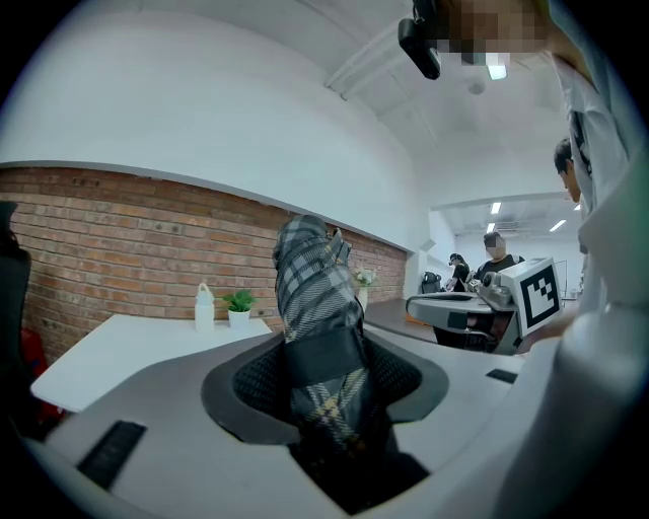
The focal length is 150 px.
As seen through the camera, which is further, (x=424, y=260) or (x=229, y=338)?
(x=424, y=260)

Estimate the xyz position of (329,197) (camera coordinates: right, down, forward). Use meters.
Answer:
(0.026, -0.433, 1.035)

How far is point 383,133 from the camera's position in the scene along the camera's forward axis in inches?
62.38

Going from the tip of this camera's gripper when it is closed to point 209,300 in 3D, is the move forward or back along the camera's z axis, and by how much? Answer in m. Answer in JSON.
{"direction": "forward", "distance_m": 0.478}

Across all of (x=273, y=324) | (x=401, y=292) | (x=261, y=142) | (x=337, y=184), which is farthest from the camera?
(x=401, y=292)

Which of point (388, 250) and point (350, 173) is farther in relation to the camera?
point (388, 250)

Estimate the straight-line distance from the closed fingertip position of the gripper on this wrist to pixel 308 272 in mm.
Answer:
48

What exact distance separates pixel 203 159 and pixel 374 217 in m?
1.35

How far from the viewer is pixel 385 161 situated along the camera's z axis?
155.3 centimetres

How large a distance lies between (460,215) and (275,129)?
4.86 meters

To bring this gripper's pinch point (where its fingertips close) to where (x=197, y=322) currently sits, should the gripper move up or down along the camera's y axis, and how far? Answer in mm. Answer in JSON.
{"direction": "down", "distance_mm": 240}

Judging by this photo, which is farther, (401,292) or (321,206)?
(401,292)

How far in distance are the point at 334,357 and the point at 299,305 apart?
4.3 centimetres

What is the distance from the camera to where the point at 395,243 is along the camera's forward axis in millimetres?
1662

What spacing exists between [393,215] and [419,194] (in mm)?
1022

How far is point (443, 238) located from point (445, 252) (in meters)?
0.41

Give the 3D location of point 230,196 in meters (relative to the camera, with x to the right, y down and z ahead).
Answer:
(-0.550, -0.362, 0.771)

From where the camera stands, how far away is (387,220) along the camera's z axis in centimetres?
153.6

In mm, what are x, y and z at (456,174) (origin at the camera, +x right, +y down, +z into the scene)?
(1936, -1235, 1676)

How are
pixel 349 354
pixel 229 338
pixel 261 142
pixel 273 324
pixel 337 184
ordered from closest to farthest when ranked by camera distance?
pixel 349 354 < pixel 229 338 < pixel 261 142 < pixel 273 324 < pixel 337 184

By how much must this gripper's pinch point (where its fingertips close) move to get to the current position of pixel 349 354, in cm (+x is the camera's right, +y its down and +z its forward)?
(0.8, 1.3, -1.5)

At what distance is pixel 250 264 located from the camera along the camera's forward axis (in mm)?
855

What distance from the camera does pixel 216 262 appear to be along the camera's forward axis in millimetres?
736

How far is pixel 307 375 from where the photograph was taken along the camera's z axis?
90mm

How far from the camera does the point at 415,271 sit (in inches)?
82.10

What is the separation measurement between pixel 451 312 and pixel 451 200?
2492 mm

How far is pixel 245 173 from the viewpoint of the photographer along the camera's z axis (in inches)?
27.22
